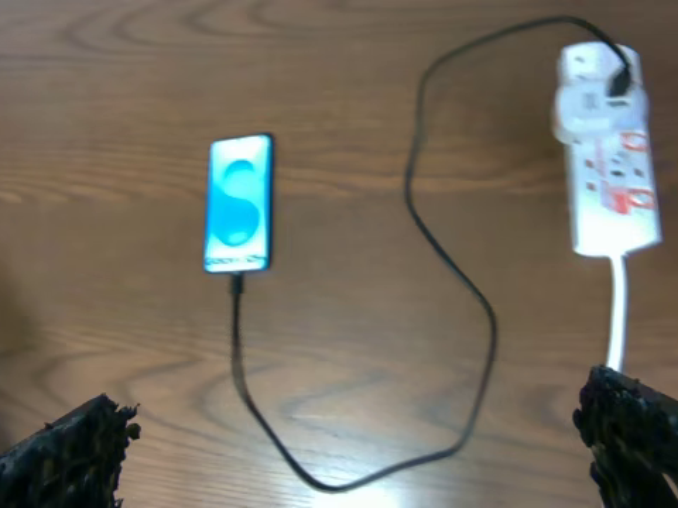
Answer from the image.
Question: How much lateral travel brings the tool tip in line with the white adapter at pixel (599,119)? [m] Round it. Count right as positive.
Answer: +0.23

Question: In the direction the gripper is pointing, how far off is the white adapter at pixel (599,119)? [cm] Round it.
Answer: 33

